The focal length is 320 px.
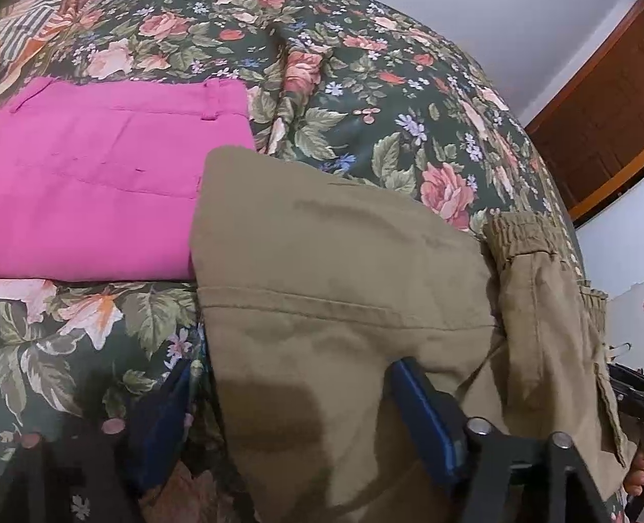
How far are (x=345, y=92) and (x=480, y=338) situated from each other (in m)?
0.192

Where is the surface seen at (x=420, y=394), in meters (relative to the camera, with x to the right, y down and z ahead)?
(0.031, 0.040, 0.087)

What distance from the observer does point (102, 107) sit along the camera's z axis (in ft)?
0.488

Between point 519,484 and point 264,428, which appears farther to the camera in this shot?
point 264,428

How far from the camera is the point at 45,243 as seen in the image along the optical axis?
0.332 ft

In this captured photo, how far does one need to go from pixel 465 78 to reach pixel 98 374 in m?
0.504

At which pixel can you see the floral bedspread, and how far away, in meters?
(39, 361), 0.074 meters

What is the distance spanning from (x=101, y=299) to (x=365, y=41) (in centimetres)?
41.9

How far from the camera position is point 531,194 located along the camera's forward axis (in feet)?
1.035

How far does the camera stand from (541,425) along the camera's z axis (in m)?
0.098

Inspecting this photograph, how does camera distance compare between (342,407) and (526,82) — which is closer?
(342,407)

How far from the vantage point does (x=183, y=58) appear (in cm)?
23.9

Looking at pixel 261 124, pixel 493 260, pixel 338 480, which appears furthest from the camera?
pixel 261 124

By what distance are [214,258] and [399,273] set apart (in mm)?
70

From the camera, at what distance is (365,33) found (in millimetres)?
350

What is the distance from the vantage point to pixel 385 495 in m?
0.084

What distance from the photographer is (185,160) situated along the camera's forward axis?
15.1 centimetres

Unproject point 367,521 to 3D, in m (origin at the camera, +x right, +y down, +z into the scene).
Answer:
(0.017, 0.085, 0.077)
